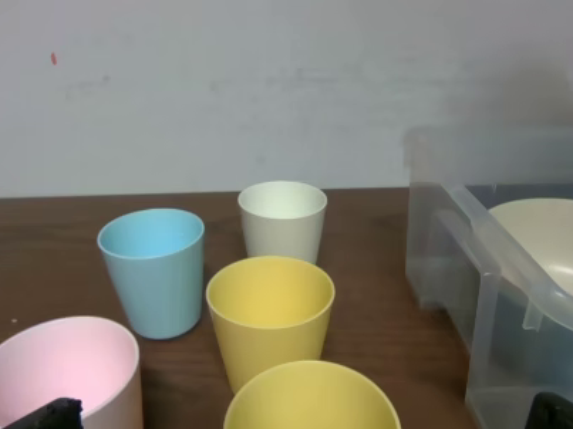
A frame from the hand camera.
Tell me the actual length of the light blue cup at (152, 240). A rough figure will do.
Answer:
approx. 100 mm
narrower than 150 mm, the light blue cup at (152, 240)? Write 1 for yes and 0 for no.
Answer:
1
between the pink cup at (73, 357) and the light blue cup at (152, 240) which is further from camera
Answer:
the light blue cup
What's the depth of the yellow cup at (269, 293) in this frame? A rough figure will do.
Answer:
approx. 318 mm
